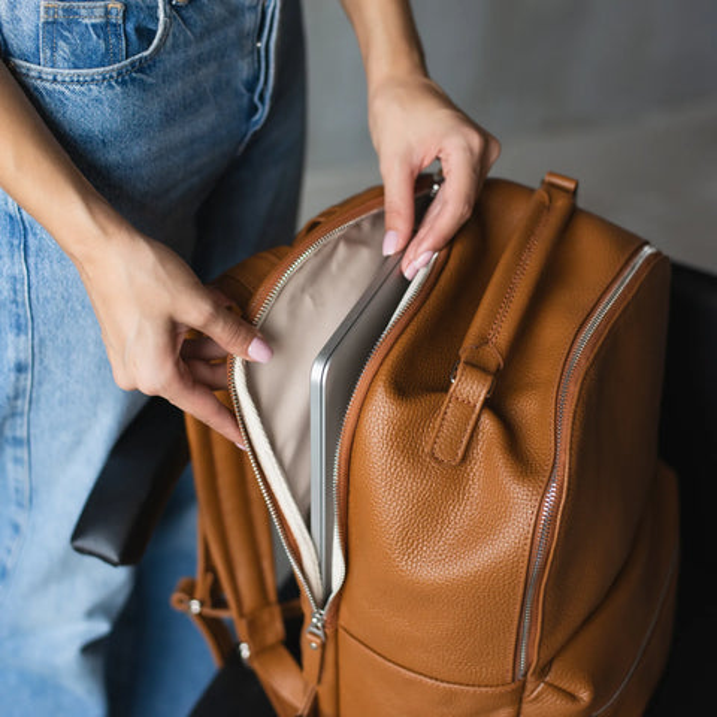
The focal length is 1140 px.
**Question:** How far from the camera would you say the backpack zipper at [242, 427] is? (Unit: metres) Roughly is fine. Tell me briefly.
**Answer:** About 0.67 m from the camera.

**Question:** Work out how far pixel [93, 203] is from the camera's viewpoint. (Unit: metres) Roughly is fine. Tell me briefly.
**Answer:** Around 0.64 m.

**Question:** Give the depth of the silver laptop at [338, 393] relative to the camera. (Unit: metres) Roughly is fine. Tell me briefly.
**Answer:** About 0.66 m.

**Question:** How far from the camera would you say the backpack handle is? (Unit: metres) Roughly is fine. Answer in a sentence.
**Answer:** I'd say 0.71 m.

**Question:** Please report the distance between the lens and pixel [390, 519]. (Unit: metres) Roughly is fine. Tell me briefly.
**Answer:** Roughly 0.66 m from the viewpoint.

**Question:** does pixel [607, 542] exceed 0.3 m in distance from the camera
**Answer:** Yep.

